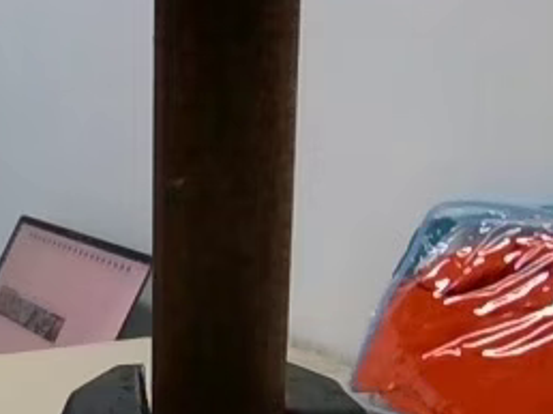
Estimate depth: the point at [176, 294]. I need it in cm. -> 7.2 centimetres
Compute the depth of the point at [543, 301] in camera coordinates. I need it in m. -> 0.641 metres
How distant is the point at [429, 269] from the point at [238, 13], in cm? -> 64.7 centimetres
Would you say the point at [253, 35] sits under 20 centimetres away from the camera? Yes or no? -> Yes
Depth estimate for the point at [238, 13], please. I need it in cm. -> 7.4 centimetres
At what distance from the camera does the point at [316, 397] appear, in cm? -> 8.0 centimetres
